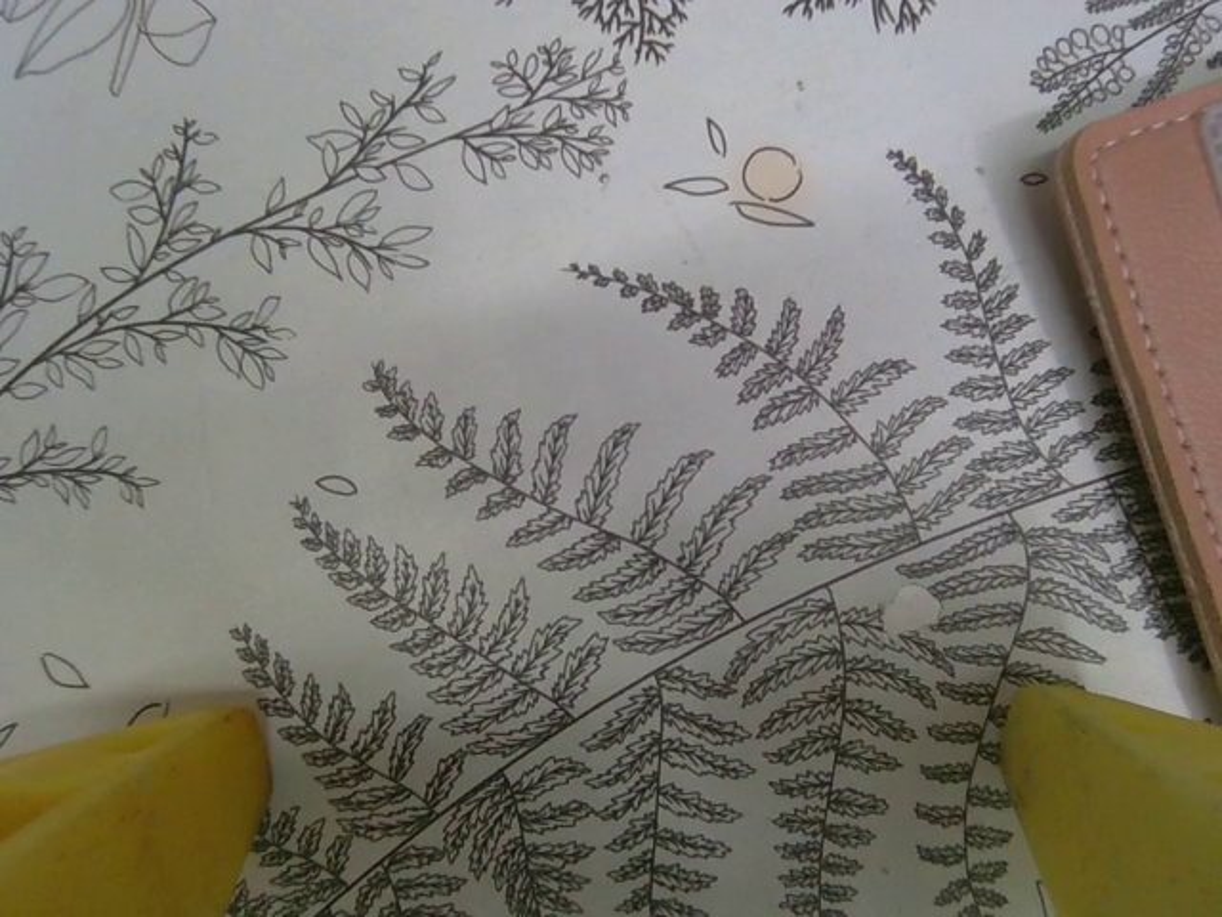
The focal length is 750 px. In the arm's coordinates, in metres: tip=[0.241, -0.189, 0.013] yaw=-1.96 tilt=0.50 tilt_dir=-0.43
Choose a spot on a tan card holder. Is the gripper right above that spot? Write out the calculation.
Tan card holder: at (1138, 176)
Where the gripper would land: (631, 730)
Error right in the picture: about 0.064 m
Error up in the picture: about 0.068 m
Picture right, in the arm's axes = (cos(yaw), sin(yaw)) = (cos(-1.96), sin(-1.96)) = (-0.379, -0.925)
Picture up, in the arm's axes = (-sin(yaw), cos(yaw)) = (0.925, -0.379)
Move = error right * picture right + error up * picture up = 0.064 * (-0.379, -0.925) + 0.068 * (0.925, -0.379) = (0.039, -0.085) m
New position = tip + move = (0.241, -0.189) + (0.039, -0.085) = (0.280, -0.274) m
Distance to move = sqrt(0.039^2 + (-0.085)^2) = 0.094 m
Lined up (within 0.02 m)? 0.094 >= 0.02, so no
